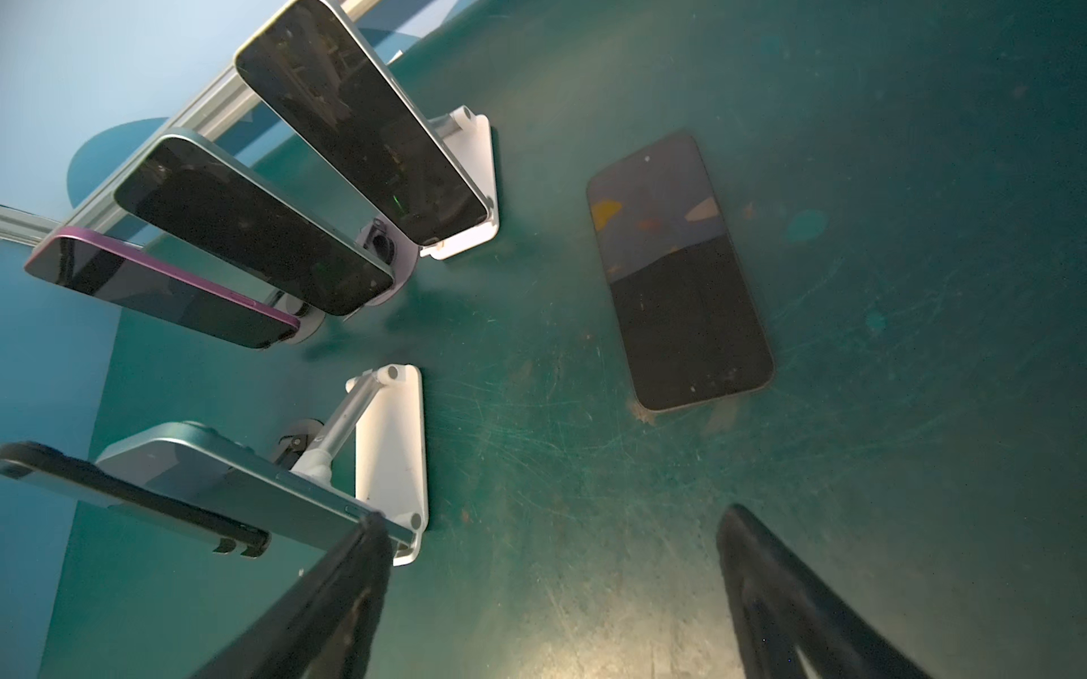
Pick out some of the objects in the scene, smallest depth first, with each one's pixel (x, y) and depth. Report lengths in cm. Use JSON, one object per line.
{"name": "light blue smartphone", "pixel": [192, 463], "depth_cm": 16.5}
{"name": "black smartphone", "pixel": [309, 63], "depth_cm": 19.7}
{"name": "black smartphone", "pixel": [691, 330], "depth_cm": 20.7}
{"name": "black smartphone", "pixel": [189, 188], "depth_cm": 21.4}
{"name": "white phone stand", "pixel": [382, 407], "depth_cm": 29.1}
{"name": "white phone stand", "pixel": [467, 135], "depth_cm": 31.5}
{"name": "pink smartphone", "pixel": [227, 323], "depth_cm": 31.7}

